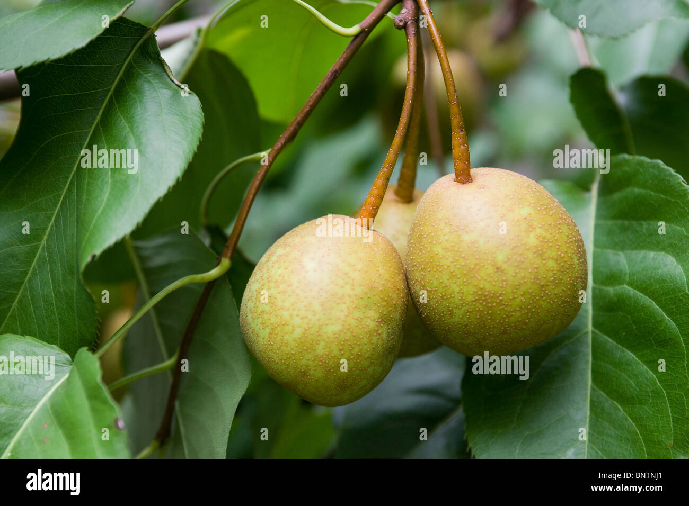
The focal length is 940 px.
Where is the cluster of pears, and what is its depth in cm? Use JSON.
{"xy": [413, 283], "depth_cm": 26.1}
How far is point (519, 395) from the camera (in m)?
0.28
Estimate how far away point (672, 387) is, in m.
0.27
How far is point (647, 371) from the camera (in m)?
0.27
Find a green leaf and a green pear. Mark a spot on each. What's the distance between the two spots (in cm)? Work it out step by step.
Green leaf: pixel (203, 354), depth ≈ 28.6 cm
Green pear: pixel (326, 309), depth ≈ 24.7 cm
Difference across the image ≈ 4.2 cm
Depth difference = 28.6 − 24.7 = 3.9 cm
Distance = √(difference across the image² + depth difference²) = √(4.2² + 3.9²) = 5.7 cm
